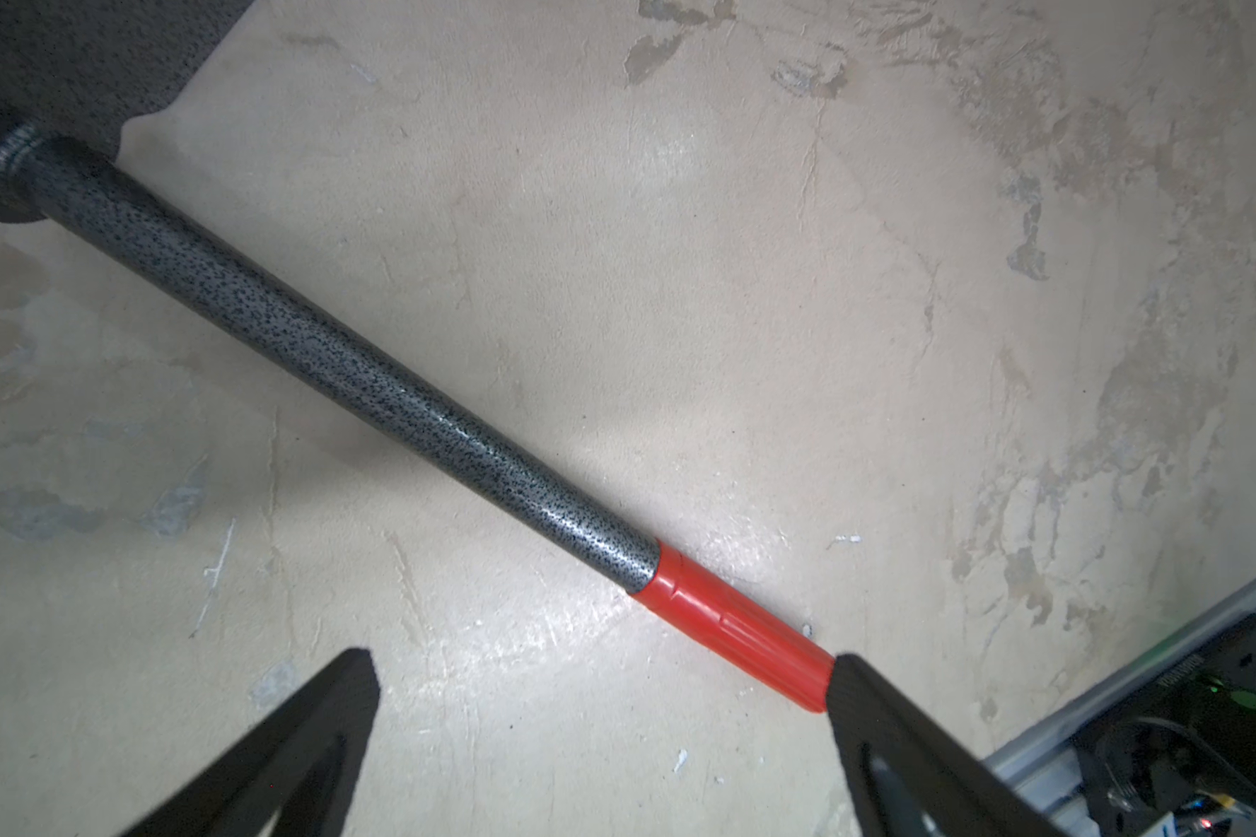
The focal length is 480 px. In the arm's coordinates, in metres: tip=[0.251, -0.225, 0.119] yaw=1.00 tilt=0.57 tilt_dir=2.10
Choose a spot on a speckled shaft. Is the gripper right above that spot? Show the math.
Speckled shaft: pixel (71, 182)
Where the gripper would land: (537, 549)
Offset right in the picture ≈ -0.132 m
Offset up in the picture ≈ 0.110 m
Picture right, in the arm's axes = (cos(yaw), sin(yaw)) = (cos(1.00), sin(1.00)) = (0.540, 0.841)
Picture up, in the arm's axes = (-sin(yaw), cos(yaw)) = (-0.841, 0.540)
Move = offset right × picture right + offset up × picture up = -0.132 × (0.540, 0.841) + 0.110 × (-0.841, 0.540) = (-0.164, -0.052) m
New position = tip + move = (0.251, -0.225) + (-0.164, -0.052) = (0.087, -0.277) m
Distance to move = √((-0.164)² + (-0.052)²) = 0.172 m
Lined up (within 0.02 m)? 0.172 ≥ 0.02, so no
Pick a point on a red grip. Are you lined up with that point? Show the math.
Red grip: pixel (688, 594)
Where the gripper would land: (537, 549)
Offset right in the picture ≈ 0.056 m
Offset up in the picture ≈ -0.014 m
Picture right, in the arm's axes = (cos(yaw), sin(yaw)) = (cos(1.00), sin(1.00)) = (0.540, 0.841)
Picture up, in the arm's axes = (-sin(yaw), cos(yaw)) = (-0.841, 0.540)
Move = offset right × picture right + offset up × picture up = 0.056 × (0.540, 0.841) + (-0.014) × (-0.841, 0.540) = (0.042, 0.040) m
New position = tip + move = (0.251, -0.225) + (0.042, 0.040) = (0.293, -0.185) m
Distance to move = √(0.042² + 0.040²) = 0.058 m
Lined up (within 0.02 m)? 0.058 ≥ 0.02, so no
